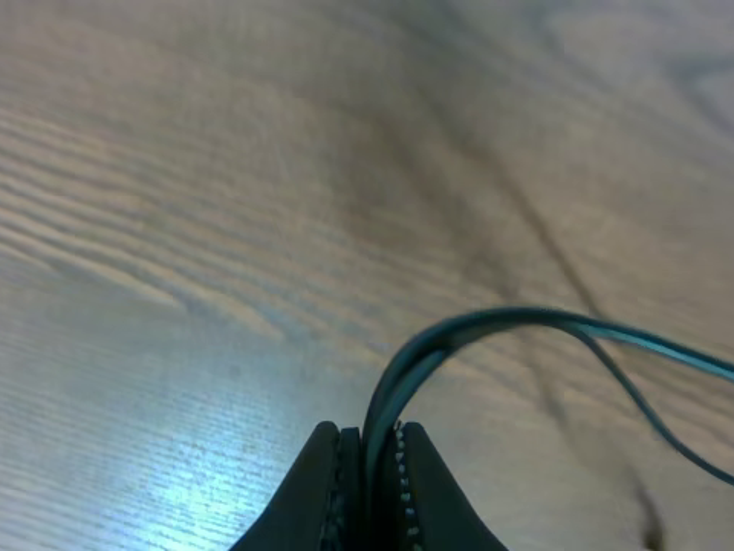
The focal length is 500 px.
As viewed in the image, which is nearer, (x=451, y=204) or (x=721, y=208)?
(x=451, y=204)

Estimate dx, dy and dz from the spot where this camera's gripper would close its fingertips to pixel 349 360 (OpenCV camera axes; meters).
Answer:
(-0.011, 0.017, 0.203)

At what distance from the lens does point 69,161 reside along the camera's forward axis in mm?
287

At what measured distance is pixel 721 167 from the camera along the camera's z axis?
335 millimetres

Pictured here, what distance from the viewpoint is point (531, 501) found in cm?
30.5

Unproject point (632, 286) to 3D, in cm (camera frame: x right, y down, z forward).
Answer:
(17.3, 0.8, 32.2)

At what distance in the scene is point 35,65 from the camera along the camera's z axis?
28.9 cm

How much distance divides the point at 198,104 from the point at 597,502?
1.142 feet

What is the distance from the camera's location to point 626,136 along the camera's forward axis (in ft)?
1.079

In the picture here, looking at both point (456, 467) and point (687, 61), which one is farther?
point (687, 61)

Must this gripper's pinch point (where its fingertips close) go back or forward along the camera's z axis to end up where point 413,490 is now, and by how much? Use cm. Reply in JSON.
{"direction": "back", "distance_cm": 2.8}

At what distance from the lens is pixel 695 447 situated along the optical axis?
1.047 ft

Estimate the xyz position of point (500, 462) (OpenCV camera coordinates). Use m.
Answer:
(0.082, 0.115, 0.304)

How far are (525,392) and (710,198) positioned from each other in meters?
0.186

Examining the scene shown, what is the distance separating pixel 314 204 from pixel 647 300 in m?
0.225

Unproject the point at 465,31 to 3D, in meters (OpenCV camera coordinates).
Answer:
(0.064, -0.158, 0.321)

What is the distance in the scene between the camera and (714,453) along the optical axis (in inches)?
12.62

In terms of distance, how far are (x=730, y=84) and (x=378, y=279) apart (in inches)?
11.17

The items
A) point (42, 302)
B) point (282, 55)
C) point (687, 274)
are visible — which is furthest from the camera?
point (687, 274)

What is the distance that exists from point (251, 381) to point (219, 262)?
0.072m

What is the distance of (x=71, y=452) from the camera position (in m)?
0.277

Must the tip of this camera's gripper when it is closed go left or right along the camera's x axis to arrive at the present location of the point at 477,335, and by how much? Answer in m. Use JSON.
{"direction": "right", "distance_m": 0.069}

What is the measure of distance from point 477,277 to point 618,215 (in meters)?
0.106

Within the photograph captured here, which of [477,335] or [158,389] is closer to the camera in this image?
[158,389]

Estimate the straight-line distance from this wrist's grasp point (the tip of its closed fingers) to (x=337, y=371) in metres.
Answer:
0.203

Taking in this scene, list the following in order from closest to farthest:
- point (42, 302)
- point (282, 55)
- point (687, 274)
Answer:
1. point (42, 302)
2. point (282, 55)
3. point (687, 274)

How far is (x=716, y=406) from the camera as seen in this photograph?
1.059ft
